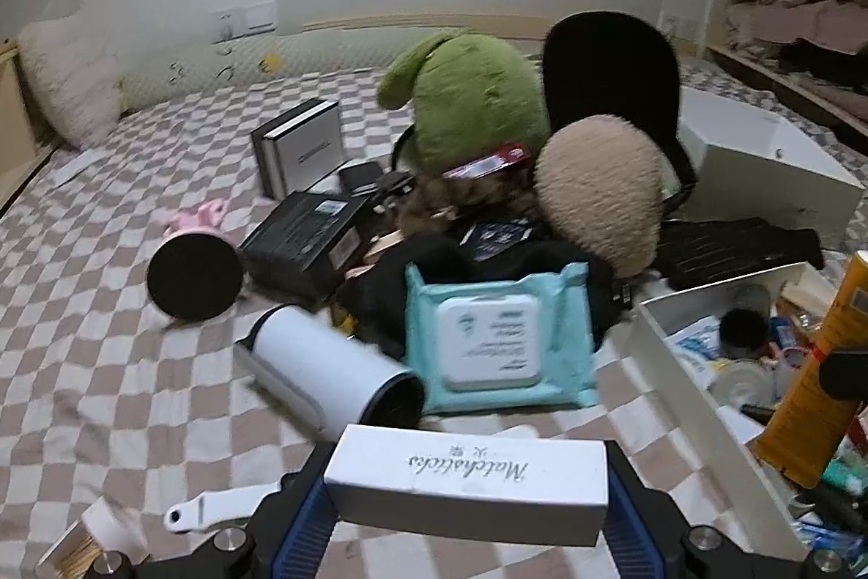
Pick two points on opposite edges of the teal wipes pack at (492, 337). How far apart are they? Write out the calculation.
Actual size ≈ 13.6 cm
Endpoints: (406, 338), (592, 337)
Size in the image = √((592 - 406)² + (338 - 337)²) = 186 px
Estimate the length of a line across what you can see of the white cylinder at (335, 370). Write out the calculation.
Actual size ≈ 6.4 cm
Endpoints: (304, 425), (353, 340)
Size in the image = √((353 - 304)² + (425 - 340)²) = 98 px
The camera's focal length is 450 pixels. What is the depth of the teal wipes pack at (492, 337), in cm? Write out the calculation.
Depth = focal length × actual size / size in the image = 450 × 13.6 / 186 = 32.9 cm
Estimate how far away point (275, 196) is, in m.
0.509
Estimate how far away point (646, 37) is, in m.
0.345
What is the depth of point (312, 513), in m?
0.089
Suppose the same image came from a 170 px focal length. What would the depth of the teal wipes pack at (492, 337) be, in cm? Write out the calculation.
Depth = focal length × actual size / size in the image = 170 × 13.6 / 186 = 12.4 cm
